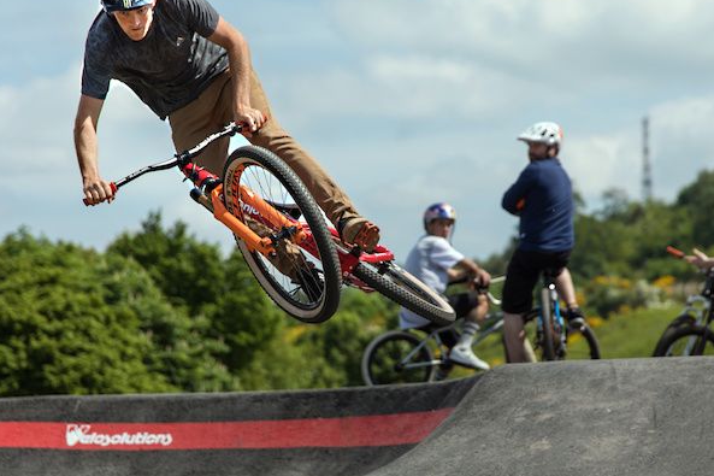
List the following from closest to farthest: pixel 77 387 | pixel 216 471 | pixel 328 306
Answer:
pixel 328 306 < pixel 216 471 < pixel 77 387

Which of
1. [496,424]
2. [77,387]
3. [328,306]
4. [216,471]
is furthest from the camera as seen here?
[77,387]

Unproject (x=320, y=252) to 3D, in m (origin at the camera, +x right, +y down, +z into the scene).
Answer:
(-0.20, 0.08, 9.63)

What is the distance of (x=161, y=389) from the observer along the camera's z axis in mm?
66137

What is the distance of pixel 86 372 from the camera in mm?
57207

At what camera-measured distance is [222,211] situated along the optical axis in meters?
10.8

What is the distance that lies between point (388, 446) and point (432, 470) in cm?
276

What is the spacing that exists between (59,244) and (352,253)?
64.0m

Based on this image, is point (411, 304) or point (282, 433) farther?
point (282, 433)

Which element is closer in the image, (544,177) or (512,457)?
(512,457)

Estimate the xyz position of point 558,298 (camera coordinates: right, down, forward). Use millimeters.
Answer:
(1898, 568, 16049)

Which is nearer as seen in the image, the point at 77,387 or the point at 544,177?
the point at 544,177

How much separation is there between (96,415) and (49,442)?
499mm

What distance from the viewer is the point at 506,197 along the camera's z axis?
15383mm

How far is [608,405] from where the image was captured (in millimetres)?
11845

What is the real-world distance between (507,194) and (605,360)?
9.84 ft

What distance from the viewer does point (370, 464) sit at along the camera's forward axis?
14268 millimetres

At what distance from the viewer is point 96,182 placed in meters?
9.81

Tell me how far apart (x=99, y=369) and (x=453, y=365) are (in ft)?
138

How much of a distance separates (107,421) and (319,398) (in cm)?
215

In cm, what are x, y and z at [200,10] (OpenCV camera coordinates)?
(-92, -134, 1007)

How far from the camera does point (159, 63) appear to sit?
1041 cm

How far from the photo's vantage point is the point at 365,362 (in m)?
18.2
